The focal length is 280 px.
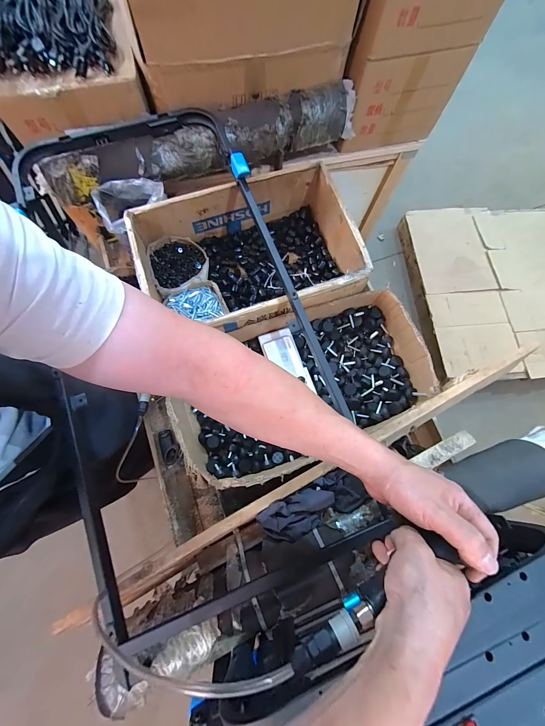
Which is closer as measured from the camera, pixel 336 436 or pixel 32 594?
pixel 336 436

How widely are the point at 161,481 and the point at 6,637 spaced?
137.1 cm

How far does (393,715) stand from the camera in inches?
7.69

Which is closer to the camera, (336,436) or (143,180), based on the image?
(336,436)

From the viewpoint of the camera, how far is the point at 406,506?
0.310 metres

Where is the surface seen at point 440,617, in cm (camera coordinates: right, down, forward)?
(13.9, 21.1, 23.5)

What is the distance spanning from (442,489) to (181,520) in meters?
0.641

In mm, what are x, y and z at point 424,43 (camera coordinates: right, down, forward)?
(382, -807, 717)

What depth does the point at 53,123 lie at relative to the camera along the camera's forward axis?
2.360 ft

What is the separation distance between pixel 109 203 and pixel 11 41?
0.382 metres

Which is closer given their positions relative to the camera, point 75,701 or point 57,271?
point 57,271

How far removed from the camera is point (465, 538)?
0.272 meters

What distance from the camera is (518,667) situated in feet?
1.046

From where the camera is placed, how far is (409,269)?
1.577 meters

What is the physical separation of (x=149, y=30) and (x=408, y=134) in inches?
31.30

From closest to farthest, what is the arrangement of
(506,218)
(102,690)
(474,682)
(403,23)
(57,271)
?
(57,271)
(474,682)
(102,690)
(403,23)
(506,218)

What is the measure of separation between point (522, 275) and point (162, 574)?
2.022m

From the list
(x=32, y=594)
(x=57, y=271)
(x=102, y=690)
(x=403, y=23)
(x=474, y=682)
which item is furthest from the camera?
(x=32, y=594)

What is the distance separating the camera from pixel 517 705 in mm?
311

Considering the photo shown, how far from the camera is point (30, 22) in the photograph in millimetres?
680

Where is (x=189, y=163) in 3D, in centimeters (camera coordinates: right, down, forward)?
(-22.5, -54.0, 76.9)

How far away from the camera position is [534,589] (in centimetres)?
32.6

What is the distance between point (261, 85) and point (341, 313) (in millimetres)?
627
